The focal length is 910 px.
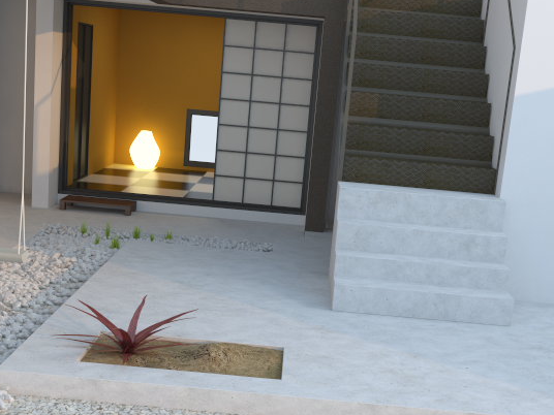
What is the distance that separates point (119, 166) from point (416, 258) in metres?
6.56

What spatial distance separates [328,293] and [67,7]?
179 inches

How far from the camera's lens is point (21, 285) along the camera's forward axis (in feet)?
19.9

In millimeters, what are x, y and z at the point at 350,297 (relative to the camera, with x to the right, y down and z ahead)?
(476, 582, 5843)

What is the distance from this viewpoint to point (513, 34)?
21.6ft

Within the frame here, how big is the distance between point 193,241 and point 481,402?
13.8 feet

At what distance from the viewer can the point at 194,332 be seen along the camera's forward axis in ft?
16.8

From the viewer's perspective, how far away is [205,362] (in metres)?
4.61

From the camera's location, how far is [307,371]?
182 inches

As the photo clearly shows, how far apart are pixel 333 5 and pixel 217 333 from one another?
4230 millimetres

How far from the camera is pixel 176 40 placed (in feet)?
39.2

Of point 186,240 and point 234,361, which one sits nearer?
point 234,361

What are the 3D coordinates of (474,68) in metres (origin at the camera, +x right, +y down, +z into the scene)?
(1.61, -1.12, 7.51)

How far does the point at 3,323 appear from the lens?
17.4 ft

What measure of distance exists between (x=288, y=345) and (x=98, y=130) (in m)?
6.71

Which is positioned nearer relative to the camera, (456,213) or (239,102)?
(456,213)

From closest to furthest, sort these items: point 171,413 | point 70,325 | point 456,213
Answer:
point 171,413, point 70,325, point 456,213

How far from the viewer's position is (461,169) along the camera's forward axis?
664 centimetres

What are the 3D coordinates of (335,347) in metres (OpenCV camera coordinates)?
(0.33, 0.78, 5.07)

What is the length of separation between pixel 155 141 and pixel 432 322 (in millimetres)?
6874

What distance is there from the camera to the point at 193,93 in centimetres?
1203

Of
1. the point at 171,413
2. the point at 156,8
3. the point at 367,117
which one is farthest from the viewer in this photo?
the point at 156,8

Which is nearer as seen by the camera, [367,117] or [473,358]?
[473,358]
